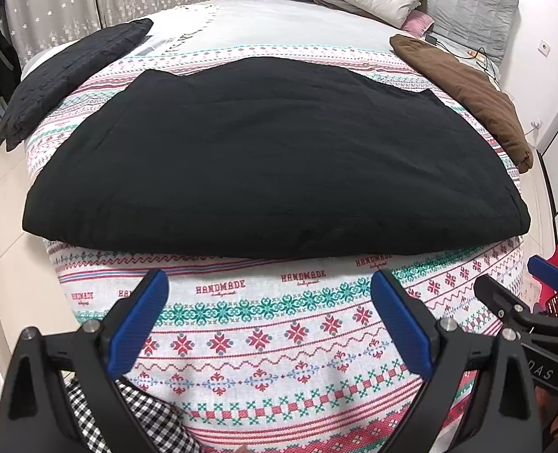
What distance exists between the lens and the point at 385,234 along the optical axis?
20.6cm

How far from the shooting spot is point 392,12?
84.2 cm

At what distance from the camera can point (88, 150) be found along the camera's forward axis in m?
0.207

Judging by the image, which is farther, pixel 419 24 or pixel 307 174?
pixel 419 24

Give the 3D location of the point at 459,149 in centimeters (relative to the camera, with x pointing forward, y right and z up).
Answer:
(30.0, 27.7, 10.9)

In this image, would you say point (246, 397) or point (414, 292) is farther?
point (414, 292)

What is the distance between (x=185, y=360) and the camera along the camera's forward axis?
173 mm

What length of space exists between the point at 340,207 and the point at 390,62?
60.4 cm

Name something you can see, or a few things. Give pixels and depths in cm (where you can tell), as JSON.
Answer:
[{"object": "checked sleeve", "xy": [142, 421]}, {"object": "patterned bedspread", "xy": [262, 339], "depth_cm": 19.1}, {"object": "large black garment", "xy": [274, 157], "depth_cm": 21.2}]

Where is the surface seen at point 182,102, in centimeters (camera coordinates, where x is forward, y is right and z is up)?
(26.9, -11.9, 15.1)

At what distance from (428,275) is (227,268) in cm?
21.1

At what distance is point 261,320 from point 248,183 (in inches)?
4.40

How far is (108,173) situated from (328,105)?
9.93 inches

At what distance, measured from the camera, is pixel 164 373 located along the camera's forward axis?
0.539 ft

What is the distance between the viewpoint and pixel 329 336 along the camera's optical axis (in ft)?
0.647

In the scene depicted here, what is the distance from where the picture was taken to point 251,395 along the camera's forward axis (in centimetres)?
16.6

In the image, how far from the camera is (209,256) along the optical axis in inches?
8.77
